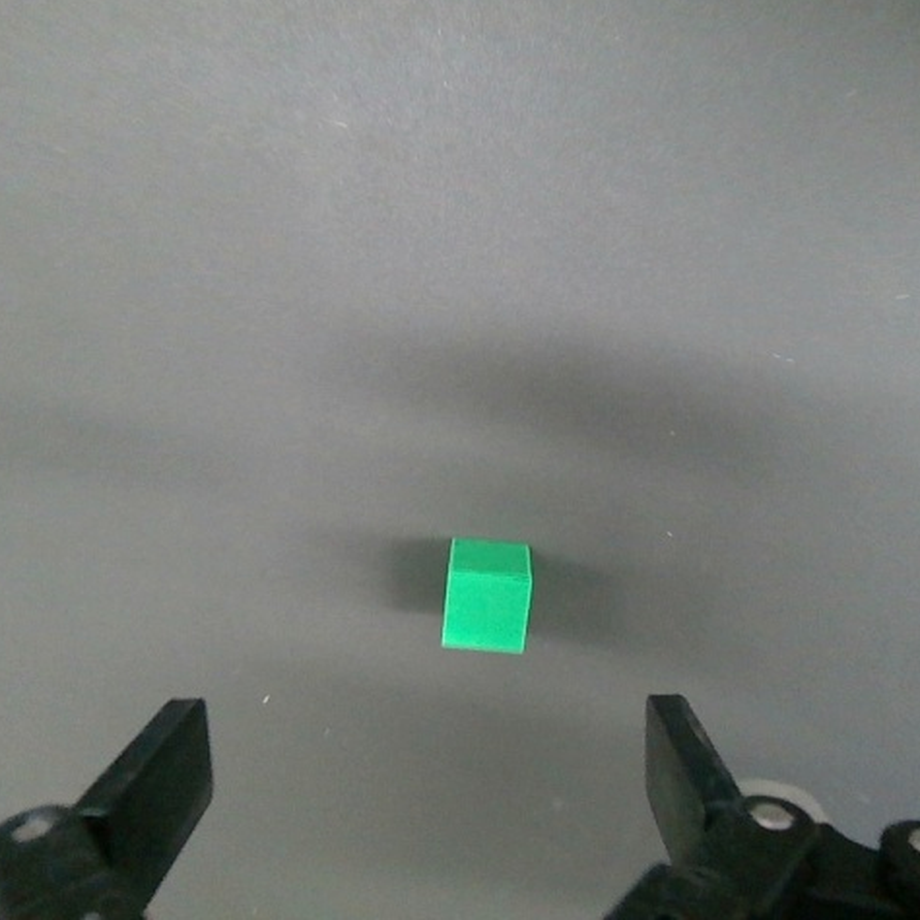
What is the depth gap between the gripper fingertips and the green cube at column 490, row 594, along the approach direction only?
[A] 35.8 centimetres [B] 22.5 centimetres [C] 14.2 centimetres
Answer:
C
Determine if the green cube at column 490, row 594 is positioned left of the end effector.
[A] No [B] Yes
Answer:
A
